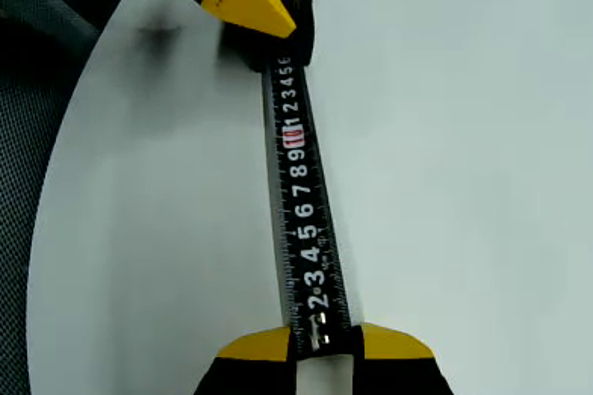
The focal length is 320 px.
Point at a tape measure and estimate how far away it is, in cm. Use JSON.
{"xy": [313, 288], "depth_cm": 11.1}
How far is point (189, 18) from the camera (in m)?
0.22
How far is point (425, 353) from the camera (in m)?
0.08
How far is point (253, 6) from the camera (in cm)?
15.1
